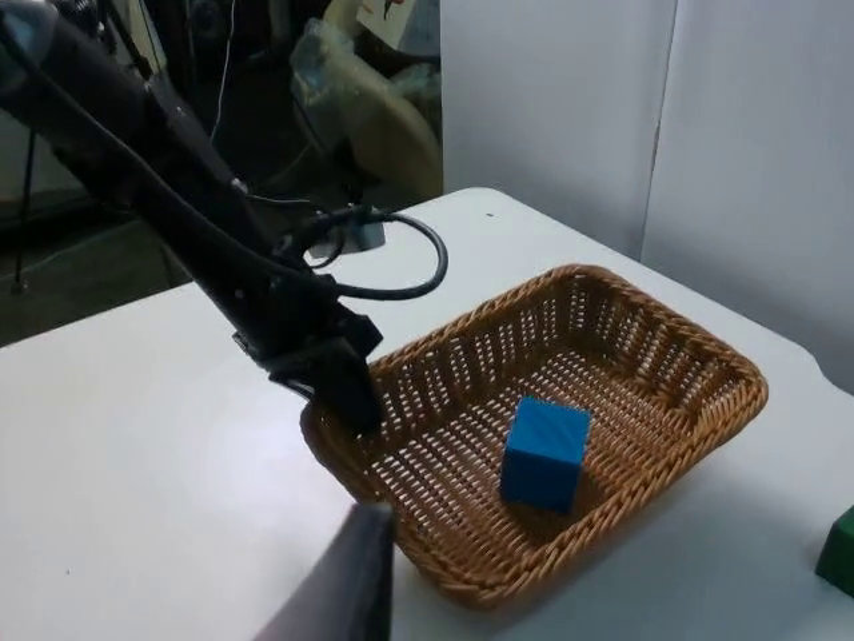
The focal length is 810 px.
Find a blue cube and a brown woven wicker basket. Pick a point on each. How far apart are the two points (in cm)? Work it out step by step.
Blue cube: at (543, 453), depth ~ 55.3 cm
Brown woven wicker basket: at (577, 339), depth ~ 72.1 cm
Gap in the image plane ~ 9.5 cm
Depth gap = 72.1 - 55.3 = 16.8 cm
Total distance = sqrt(gap in the image plane**2 + depth gap**2) = sqrt(9.5**2 + 16.8**2) = 19.3 cm
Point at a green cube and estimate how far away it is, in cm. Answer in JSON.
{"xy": [834, 568], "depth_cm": 55.6}
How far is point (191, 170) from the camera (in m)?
0.444
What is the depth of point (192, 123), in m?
0.452
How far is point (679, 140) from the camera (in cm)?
88.4
